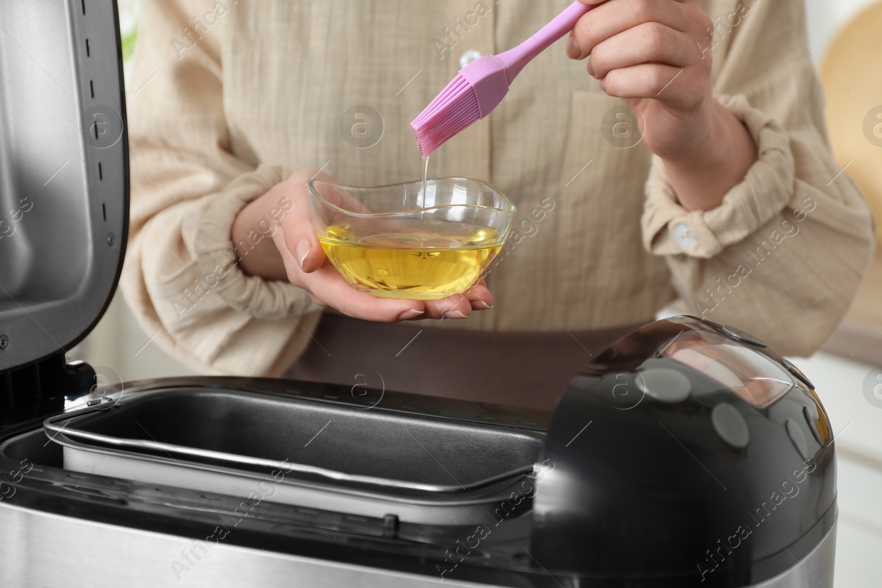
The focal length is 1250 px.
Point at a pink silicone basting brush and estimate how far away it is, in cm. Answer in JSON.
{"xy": [503, 71], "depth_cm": 63.6}
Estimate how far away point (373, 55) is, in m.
0.862
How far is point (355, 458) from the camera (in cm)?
58.9
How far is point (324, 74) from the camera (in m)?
0.865
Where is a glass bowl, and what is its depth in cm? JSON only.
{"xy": [410, 234], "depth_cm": 64.5}
